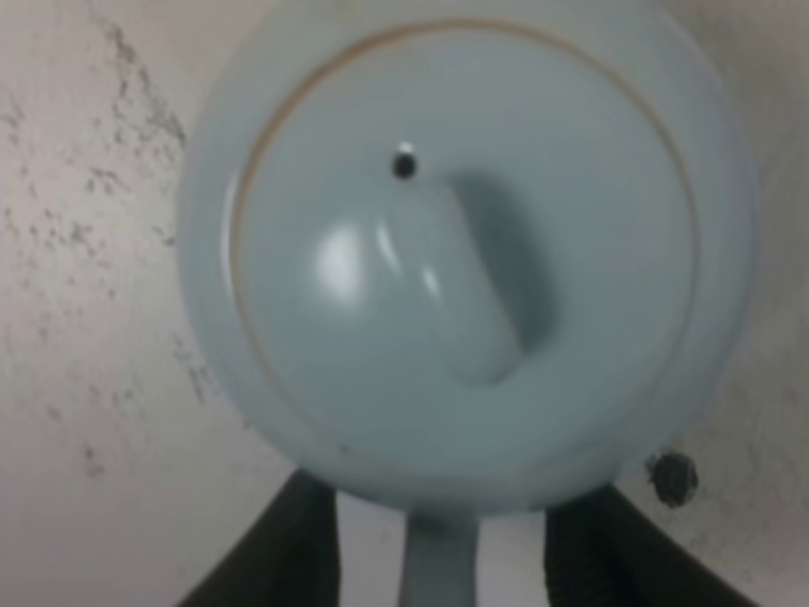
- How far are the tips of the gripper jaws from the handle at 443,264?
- 58 millimetres.
